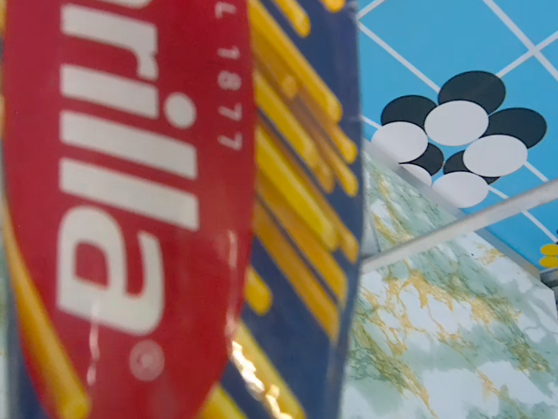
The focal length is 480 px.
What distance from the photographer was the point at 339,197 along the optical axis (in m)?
0.07

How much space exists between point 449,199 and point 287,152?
22.10 inches

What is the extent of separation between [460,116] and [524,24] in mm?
102

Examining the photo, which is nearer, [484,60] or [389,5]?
[389,5]

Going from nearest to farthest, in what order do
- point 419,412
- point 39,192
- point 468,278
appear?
point 39,192 < point 419,412 < point 468,278

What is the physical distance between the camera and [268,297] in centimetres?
6.6

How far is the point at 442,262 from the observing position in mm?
514

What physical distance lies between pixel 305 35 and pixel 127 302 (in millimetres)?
42

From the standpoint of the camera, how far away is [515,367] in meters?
0.52

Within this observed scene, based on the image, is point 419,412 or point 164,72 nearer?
point 164,72

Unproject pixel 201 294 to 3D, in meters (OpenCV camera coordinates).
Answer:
(-0.010, 0.010, 0.062)

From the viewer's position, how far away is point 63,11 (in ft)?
0.18

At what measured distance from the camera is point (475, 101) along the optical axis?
1.655 feet

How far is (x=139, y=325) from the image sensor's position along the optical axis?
5.9 centimetres

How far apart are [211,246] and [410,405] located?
38.9cm

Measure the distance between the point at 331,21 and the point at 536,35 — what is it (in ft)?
1.44

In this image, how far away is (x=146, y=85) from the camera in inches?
2.33

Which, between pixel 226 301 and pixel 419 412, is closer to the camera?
pixel 226 301

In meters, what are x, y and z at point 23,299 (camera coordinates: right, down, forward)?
(-0.032, 0.011, 0.056)

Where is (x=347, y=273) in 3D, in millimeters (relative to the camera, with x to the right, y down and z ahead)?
(9, 8, 72)

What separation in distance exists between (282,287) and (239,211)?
11mm

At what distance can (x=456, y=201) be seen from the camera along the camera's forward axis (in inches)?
23.86

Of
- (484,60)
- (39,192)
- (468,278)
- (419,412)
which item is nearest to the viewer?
(39,192)
